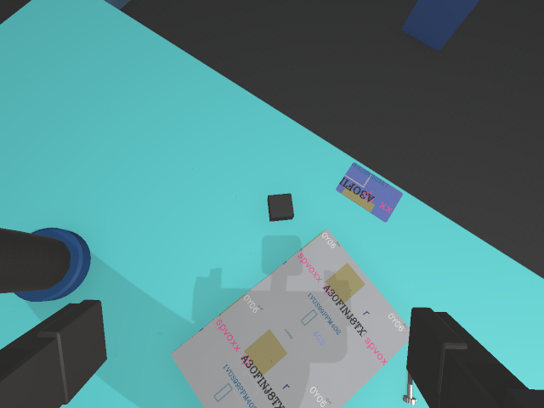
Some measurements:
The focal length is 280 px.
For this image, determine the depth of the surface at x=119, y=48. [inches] around 17.9 inches
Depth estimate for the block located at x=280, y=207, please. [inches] around 14.6 inches
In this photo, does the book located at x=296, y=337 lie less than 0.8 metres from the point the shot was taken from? yes
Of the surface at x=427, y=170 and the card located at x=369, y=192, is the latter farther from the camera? no
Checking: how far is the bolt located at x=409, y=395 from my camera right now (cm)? around 33.2 centimetres
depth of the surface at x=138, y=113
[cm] around 42.4 centimetres
